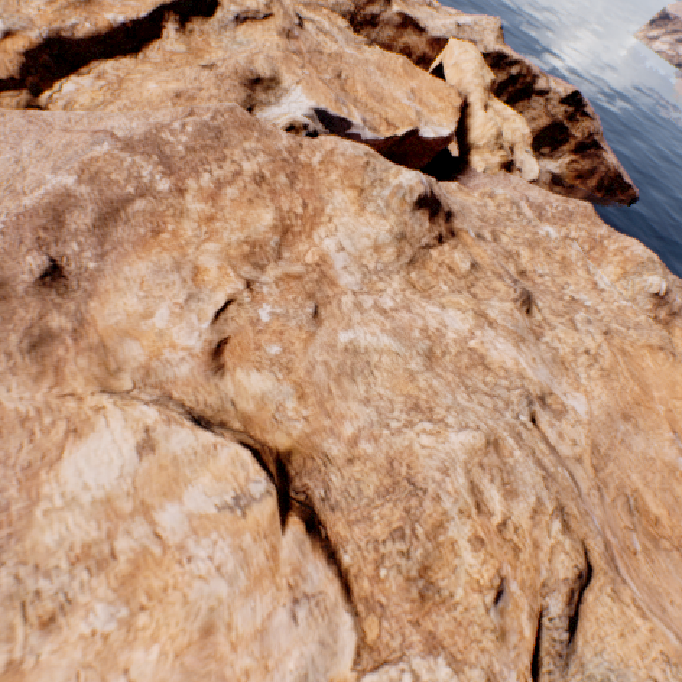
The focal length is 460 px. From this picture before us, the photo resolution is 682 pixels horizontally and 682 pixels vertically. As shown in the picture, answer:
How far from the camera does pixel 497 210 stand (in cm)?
3500

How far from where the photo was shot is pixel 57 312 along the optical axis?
1580 centimetres

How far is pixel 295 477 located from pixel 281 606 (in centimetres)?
400

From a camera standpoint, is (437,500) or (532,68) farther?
(532,68)

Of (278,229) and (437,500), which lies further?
(278,229)

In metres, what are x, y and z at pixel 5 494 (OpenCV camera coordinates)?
(-8.37, 3.76, 12.18)

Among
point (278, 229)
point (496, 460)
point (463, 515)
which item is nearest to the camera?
point (463, 515)

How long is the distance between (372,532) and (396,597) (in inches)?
74.4

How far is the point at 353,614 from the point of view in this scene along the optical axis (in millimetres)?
14275

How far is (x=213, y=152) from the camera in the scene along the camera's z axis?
22041 mm

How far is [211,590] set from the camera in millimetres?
12952

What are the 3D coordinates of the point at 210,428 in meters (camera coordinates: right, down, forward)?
(-4.33, 2.81, 15.86)

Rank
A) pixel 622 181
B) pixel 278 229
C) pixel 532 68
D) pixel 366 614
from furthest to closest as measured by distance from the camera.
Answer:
pixel 622 181 → pixel 532 68 → pixel 278 229 → pixel 366 614

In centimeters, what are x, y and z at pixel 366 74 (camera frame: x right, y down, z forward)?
(233, -2435, 3982)

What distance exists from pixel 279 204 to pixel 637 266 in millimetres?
34887

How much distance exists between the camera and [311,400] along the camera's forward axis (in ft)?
59.1

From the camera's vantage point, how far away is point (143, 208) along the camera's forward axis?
18816 millimetres

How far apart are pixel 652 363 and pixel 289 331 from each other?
68.1 ft

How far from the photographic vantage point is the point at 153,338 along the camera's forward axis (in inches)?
670

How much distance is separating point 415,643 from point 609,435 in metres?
14.4

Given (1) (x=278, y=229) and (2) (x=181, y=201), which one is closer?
(2) (x=181, y=201)

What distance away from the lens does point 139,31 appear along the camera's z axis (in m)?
28.2

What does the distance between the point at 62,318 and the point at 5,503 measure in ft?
20.2
